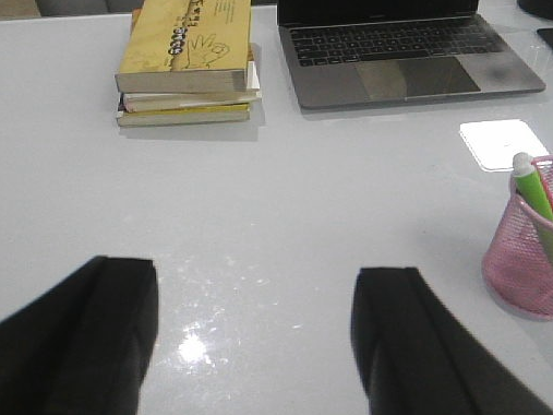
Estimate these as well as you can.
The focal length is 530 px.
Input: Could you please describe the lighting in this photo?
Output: The scene is brightly lit, with a small glare spot reflecting off the tabletop.
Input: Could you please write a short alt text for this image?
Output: A robot gripper's view of a pale table with books, a laptop and a pink holder around its edges.
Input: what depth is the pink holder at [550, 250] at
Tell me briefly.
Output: About 38.8 cm.
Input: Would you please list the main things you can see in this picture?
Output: Stacked books, a laptop, a white square, a pink mesh holder with a green item, a table and dark gripper fingers.
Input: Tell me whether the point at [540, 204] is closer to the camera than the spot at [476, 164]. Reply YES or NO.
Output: YES
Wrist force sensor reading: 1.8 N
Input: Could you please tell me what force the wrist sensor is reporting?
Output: 1.8 N
